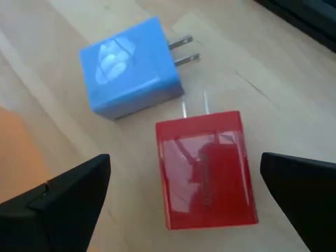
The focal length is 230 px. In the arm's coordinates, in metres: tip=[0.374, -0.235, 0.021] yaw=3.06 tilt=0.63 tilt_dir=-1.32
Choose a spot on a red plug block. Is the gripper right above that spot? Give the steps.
Red plug block: at (207, 168)
Going straight down, the gripper lands at: (190, 164)
Gap right in the picture ≈ 0.008 m
Gap up in the picture ≈ -0.001 m
Picture right, in the arm's axes = (cos(yaw), sin(yaw)) = (cos(3.06), sin(3.06)) = (-0.997, 0.082)
Picture up, in the arm's axes = (-sin(yaw), cos(yaw)) = (-0.082, -0.997)
Move = gap right * picture right + gap up * picture up = 0.008 * (-0.997, 0.082) + (-0.001) * (-0.082, -0.997) = (-0.008, 0.002) m
Target = tip + move = (0.374, -0.235) + (-0.008, 0.002) = (0.366, -0.233) m
Distance to move = sqrt((-0.008)^2 + 0.002^2) = 0.008 m
Lined up (within 0.02 m)? 0.008 < 0.02, so yes
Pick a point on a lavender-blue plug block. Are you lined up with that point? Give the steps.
Lavender-blue plug block: at (130, 66)
Going straight down, the gripper lands at: (190, 164)
Gap right in the picture ≈ -0.034 m
Gap up in the picture ≈ 0.057 m
Picture right, in the arm's axes = (cos(yaw), sin(yaw)) = (cos(3.06), sin(3.06)) = (-0.997, 0.082)
Picture up, in the arm's axes = (-sin(yaw), cos(yaw)) = (-0.082, -0.997)
Move = gap right * picture right + gap up * picture up = -0.034 * (-0.997, 0.082) + 0.057 * (-0.082, -0.997) = (0.029, -0.060) m
Target = tip + move = (0.374, -0.235) + (0.029, -0.060) = (0.403, -0.295) m
Distance to move = sqrt(0.029^2 + (-0.060)^2) = 0.067 m
Lined up (within 0.02 m)? 0.067 >= 0.02, so no
